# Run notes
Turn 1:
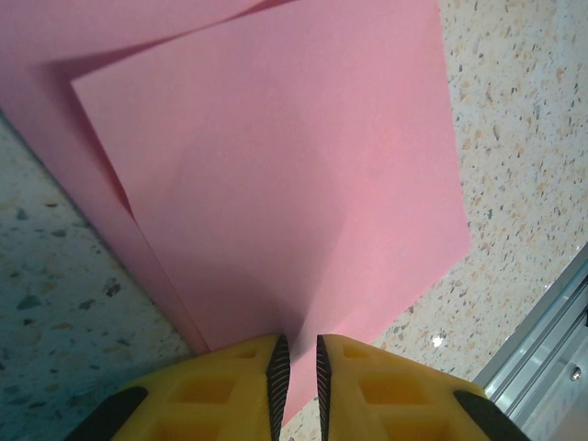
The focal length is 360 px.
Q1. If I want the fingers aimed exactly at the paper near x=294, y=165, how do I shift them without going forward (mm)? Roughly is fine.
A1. 1 left and 47 up

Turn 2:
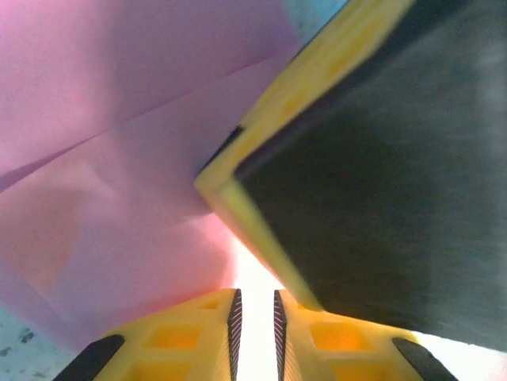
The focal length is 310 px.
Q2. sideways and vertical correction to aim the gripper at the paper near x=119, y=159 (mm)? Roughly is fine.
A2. 32 left and 47 up

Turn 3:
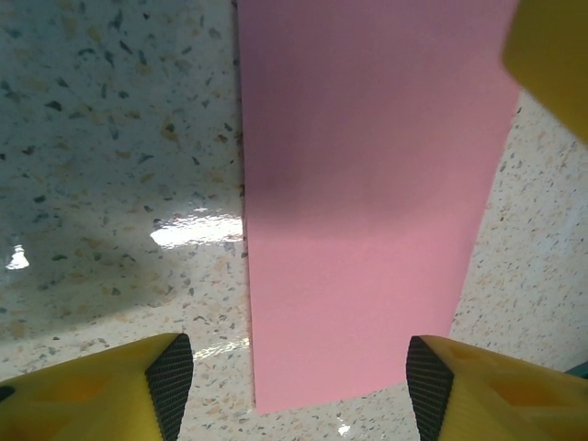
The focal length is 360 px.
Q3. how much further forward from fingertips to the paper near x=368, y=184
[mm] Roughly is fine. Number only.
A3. 43

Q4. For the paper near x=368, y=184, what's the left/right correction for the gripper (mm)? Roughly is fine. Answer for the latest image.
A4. 22 right

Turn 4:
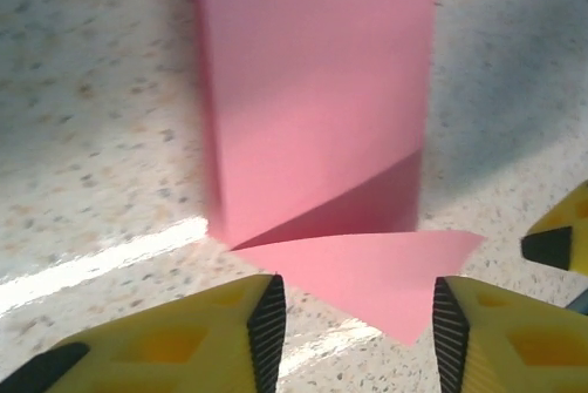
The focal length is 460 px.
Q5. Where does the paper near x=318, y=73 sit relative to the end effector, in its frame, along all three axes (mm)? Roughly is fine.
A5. 14 left, 19 up and 80 forward

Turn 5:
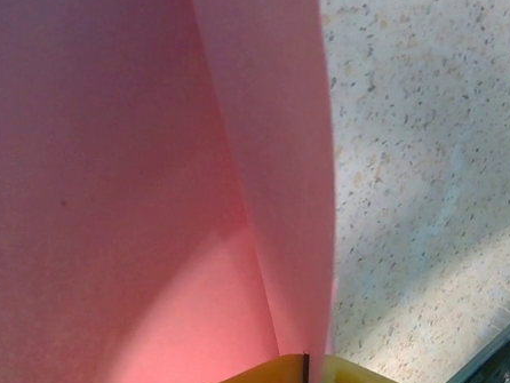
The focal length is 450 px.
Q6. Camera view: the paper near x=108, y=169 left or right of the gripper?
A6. left

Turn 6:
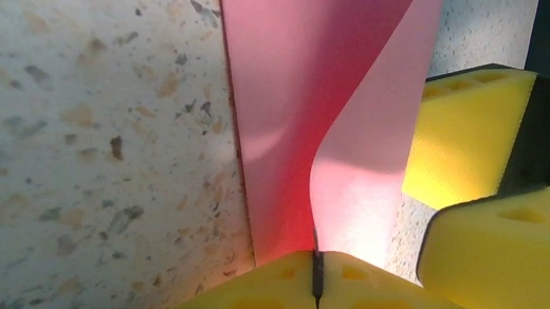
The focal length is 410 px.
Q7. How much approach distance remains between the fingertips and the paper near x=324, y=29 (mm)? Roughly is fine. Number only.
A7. 27

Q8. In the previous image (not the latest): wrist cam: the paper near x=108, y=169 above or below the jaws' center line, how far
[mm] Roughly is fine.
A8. 40 up

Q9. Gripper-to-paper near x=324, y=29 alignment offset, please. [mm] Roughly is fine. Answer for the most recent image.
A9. 1 right and 49 up

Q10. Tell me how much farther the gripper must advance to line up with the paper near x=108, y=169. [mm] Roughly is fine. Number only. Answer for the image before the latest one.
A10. 18

